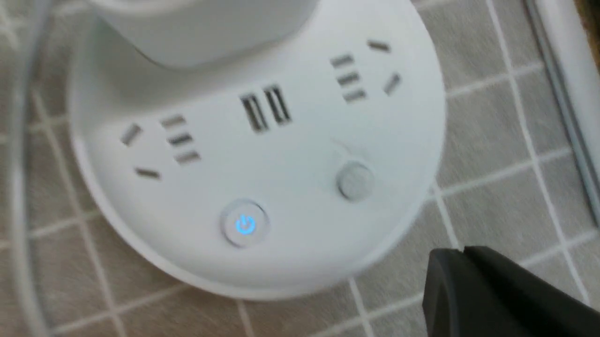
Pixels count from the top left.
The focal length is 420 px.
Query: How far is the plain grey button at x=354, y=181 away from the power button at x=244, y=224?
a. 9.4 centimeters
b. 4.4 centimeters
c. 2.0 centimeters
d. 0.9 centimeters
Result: b.
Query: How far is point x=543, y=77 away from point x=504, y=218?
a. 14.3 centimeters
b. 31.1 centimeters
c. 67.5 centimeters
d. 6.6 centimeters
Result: d.
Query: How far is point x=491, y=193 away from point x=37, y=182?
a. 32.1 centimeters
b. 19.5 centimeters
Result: b.
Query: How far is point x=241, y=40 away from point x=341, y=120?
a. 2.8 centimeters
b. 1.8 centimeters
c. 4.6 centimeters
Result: c.
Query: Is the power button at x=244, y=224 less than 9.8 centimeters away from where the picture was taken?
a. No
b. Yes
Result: a.
